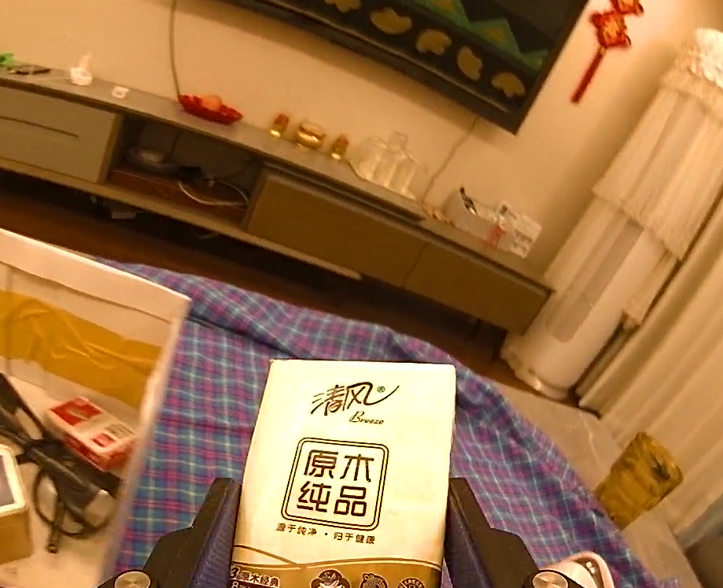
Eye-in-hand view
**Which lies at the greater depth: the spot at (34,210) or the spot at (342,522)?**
The spot at (34,210) is farther.

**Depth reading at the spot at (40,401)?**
Approximately 29.2 centimetres.

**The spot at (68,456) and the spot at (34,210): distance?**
Roughly 150.9 centimetres.

